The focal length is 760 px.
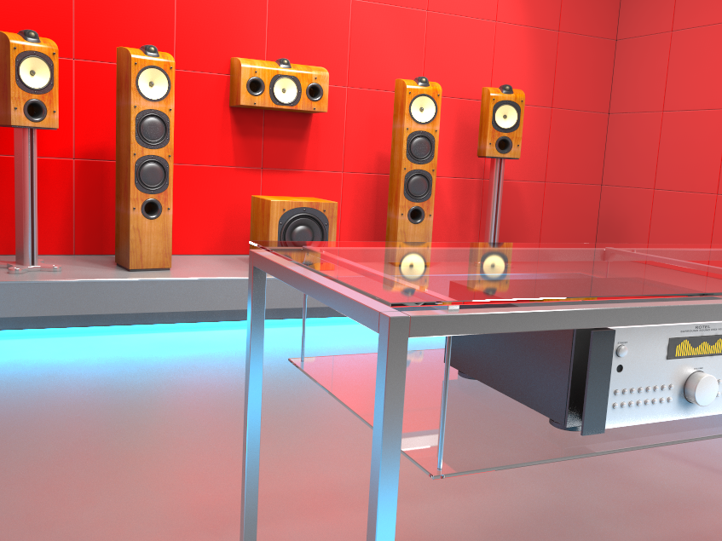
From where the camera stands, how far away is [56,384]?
266cm

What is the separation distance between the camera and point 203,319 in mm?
3727

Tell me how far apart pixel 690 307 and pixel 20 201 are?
3.15 metres

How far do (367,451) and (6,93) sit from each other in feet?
7.47

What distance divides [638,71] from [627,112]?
273 mm

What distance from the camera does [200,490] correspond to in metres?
1.89

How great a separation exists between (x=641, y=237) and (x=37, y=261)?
3.69 m

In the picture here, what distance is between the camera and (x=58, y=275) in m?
3.37

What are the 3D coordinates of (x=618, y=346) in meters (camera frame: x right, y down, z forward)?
(0.35, 0.10, 1.01)

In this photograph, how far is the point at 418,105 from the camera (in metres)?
4.12

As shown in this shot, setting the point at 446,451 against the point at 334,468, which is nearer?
the point at 446,451

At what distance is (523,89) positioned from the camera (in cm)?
497

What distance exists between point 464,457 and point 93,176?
347cm

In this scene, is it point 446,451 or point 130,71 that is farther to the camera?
point 130,71

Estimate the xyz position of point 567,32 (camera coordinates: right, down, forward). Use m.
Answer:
(1.38, -1.59, 5.04)

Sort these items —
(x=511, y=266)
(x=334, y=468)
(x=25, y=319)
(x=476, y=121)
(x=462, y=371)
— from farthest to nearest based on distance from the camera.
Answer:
(x=476, y=121)
(x=25, y=319)
(x=334, y=468)
(x=462, y=371)
(x=511, y=266)

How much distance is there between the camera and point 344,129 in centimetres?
450

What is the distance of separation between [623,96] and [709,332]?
176 inches

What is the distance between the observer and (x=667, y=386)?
3.48ft

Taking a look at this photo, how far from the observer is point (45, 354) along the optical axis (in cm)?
302

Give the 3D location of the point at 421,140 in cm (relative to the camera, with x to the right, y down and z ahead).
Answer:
(33, -71, 412)

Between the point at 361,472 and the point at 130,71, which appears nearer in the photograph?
the point at 361,472

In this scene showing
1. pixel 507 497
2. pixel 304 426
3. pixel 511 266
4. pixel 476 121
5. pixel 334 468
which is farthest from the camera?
pixel 476 121
